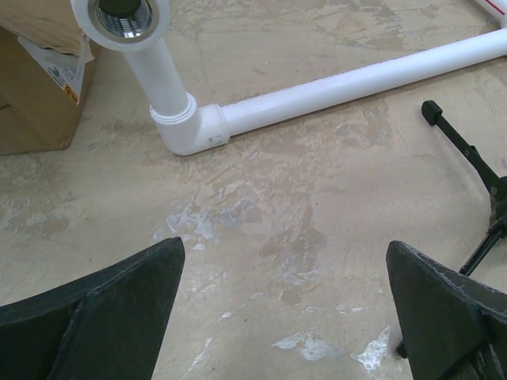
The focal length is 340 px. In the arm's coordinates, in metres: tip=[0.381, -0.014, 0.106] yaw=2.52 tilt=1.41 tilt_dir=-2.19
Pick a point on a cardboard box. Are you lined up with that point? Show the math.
Cardboard box: at (23, 91)
Where the gripper would land, going straight down: (291, 303)
Error right in the image ≈ -0.191 m
Error up in the image ≈ 0.130 m
Image right, in the arm's axes = (cos(yaw), sin(yaw)) = (cos(2.52), sin(2.52)) = (-0.813, 0.582)
Image up, in the arm's axes = (-sin(yaw), cos(yaw)) = (-0.582, -0.813)
Move = error right × image right + error up × image up = -0.191 × (-0.813, 0.582) + 0.130 × (-0.582, -0.813) = (0.080, -0.217) m
Target = tip + move = (0.381, -0.014) + (0.080, -0.217) = (0.461, -0.231) m
Distance to move = √(0.080² + (-0.217)²) = 0.231 m
Lined up (within 0.02 m)? 0.231 ≥ 0.02, so no
